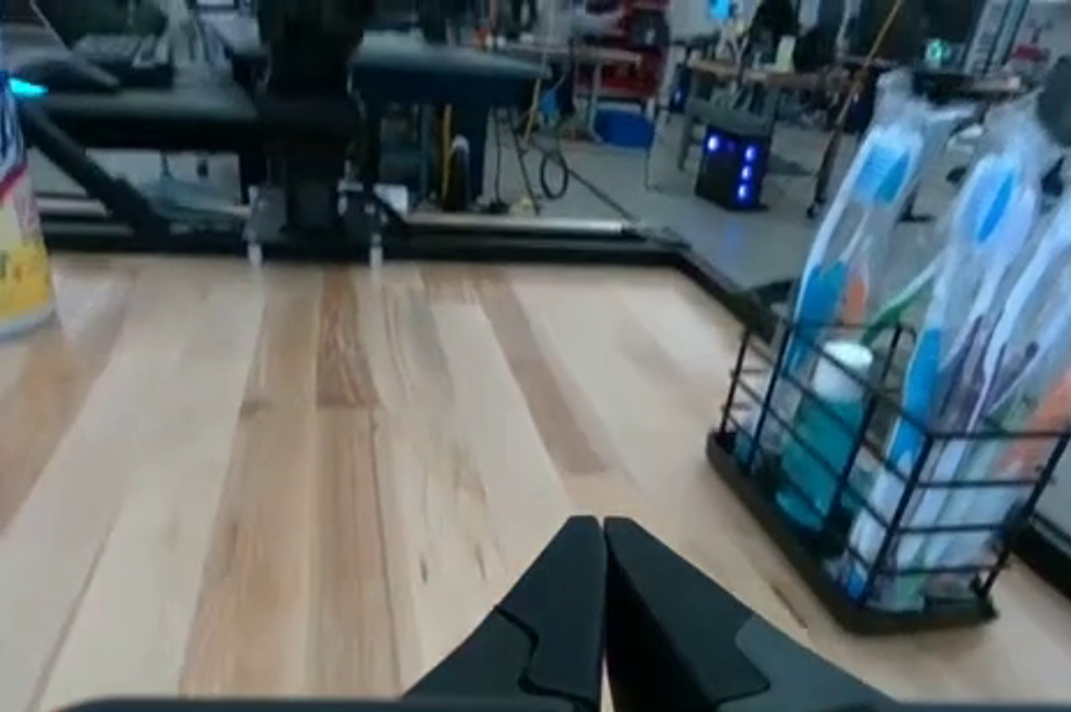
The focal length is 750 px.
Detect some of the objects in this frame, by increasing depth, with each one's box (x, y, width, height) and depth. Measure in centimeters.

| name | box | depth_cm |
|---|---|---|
| wrapped toothbrush | [837, 113, 213, 495] | 28.0 |
| teal bottle | [777, 342, 97, 187] | 36.2 |

